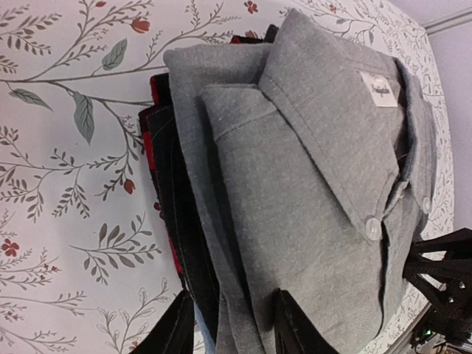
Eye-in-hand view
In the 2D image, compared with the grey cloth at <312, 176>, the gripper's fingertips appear lower.
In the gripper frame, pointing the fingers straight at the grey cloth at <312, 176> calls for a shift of 3 cm to the right and 4 cm up.
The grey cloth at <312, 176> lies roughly 6 cm from the fingertips.
